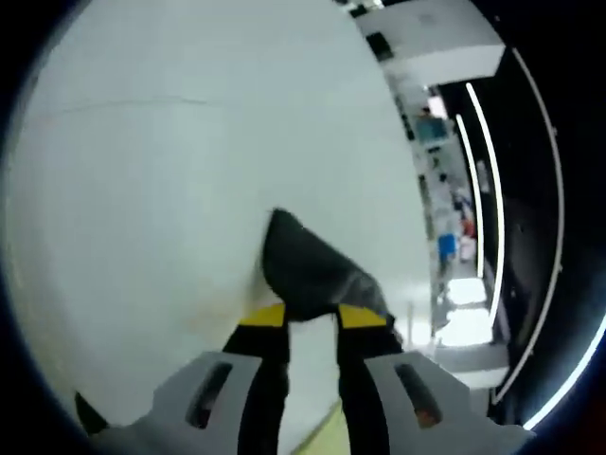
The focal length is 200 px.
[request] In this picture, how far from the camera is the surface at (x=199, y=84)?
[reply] 3.8 in.
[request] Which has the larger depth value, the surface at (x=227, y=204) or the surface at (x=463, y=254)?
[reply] The surface at (x=463, y=254).
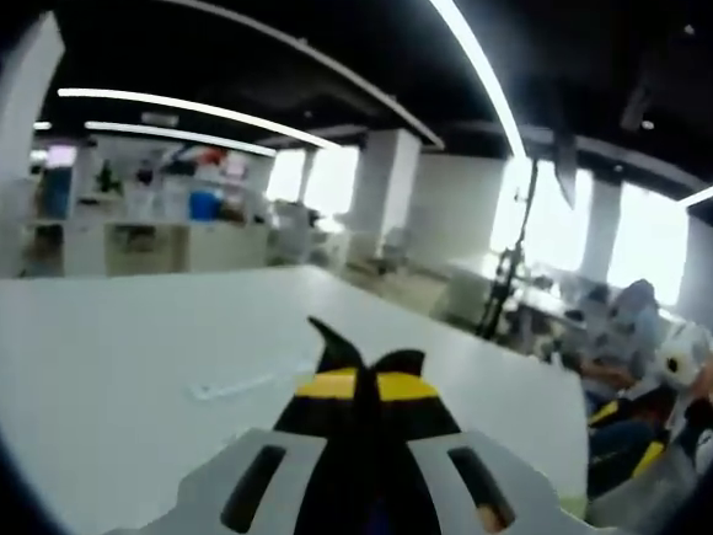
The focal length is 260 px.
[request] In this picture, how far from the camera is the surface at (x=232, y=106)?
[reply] 148.0 in.
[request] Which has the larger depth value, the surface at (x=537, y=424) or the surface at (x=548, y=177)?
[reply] The surface at (x=548, y=177).
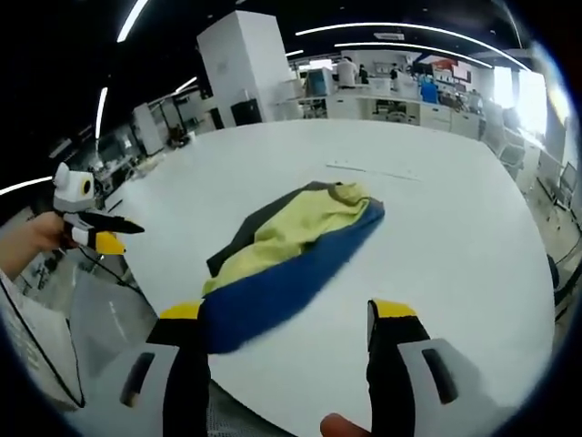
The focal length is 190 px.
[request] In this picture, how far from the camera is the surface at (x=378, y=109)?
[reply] 154.2 in.
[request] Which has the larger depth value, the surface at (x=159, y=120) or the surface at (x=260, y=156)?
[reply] The surface at (x=159, y=120).
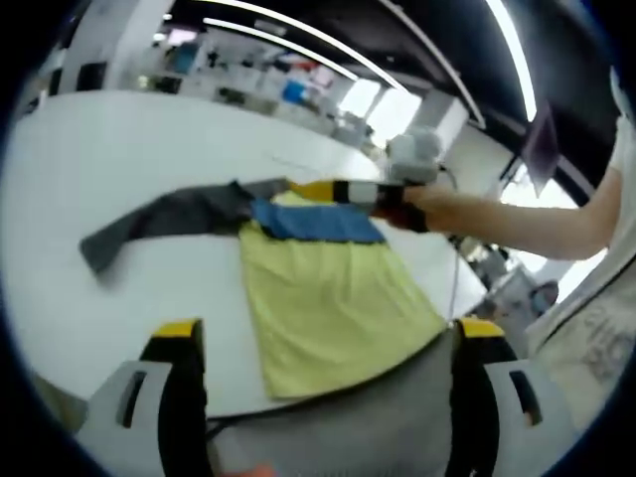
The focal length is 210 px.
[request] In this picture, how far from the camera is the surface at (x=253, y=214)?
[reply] 13.0 in.
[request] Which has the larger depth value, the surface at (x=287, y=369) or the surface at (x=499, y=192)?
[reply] The surface at (x=499, y=192).
